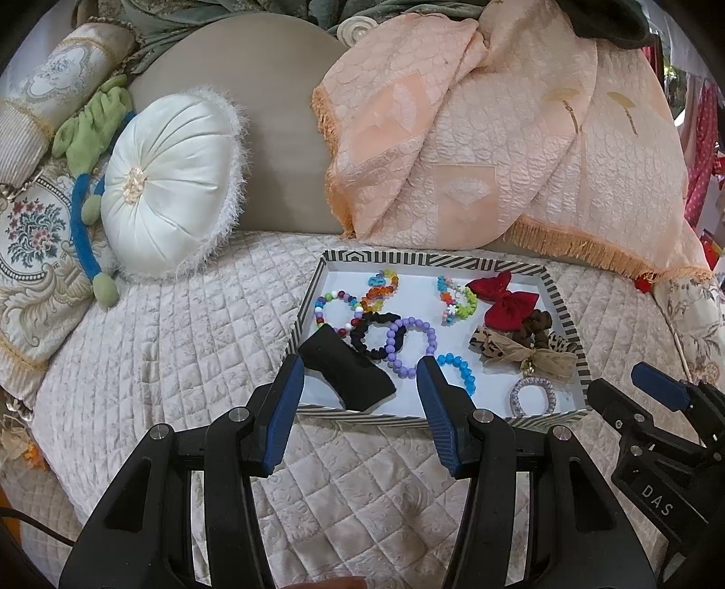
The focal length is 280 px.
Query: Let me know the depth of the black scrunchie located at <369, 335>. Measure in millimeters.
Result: 320
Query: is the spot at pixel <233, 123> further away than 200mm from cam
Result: Yep.
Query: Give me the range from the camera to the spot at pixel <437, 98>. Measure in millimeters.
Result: 322
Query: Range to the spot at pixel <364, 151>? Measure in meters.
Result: 0.361
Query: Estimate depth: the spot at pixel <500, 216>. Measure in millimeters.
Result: 368
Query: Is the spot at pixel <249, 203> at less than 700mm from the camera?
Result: Yep.
